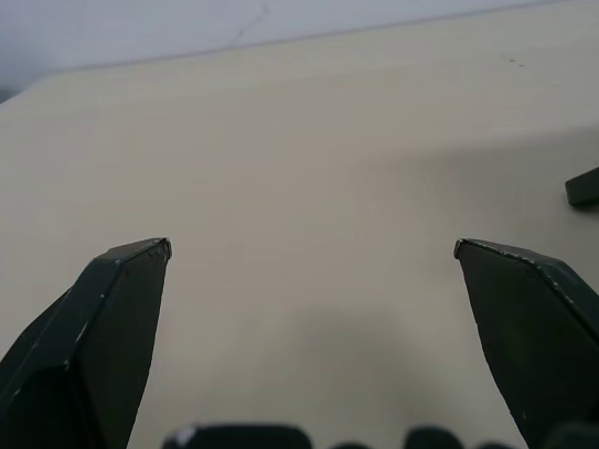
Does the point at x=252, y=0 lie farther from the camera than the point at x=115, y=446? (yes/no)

yes

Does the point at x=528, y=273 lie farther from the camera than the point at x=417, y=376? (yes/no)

no

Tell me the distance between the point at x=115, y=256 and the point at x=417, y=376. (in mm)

75

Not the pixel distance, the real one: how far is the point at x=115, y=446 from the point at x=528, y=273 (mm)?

75

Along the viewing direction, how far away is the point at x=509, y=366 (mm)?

81

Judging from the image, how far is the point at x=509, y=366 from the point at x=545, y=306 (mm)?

15

